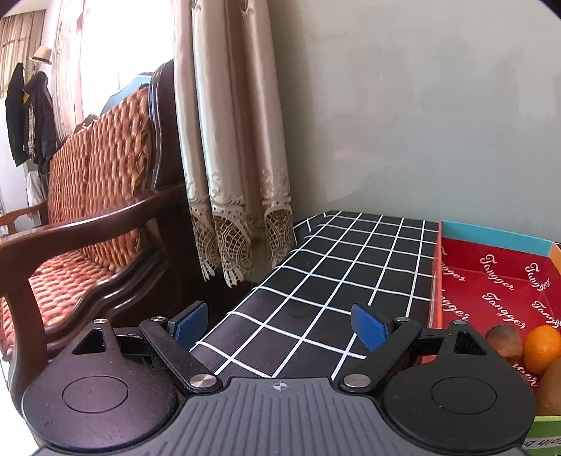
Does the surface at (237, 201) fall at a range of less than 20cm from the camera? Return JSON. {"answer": false}
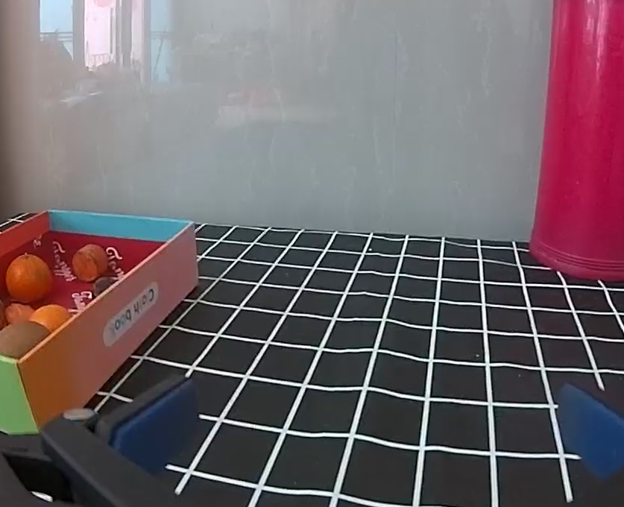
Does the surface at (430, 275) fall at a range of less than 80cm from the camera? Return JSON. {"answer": true}
